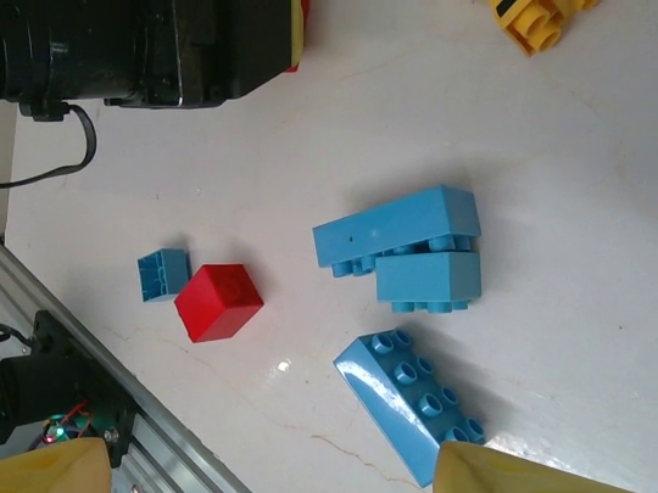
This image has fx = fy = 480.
Prompt: Using the wrist camera's axes, express the position of the yellow lego at (534, 23) relative to the smaller blue brick at (163, 270) as left/right, up/down and forward/back distances. Use mm. A rough figure will do. Use signs: + is right and up and forward.
Response: (+162, +79, -156)

Prompt: Getting the yellow lego at (534, 23) to the red lego at (221, 298) means moving it which way on screen, right or left?
Response: left

Prompt: Answer down or up: on screen, which way is the yellow lego at (534, 23) from the red lego at (221, 298)?
Response: up

Prompt: To get to the red lego at (221, 298), which way along the depth axis does the yellow lego at (534, 23) move, closer to the camera or farther from it?
Response: farther

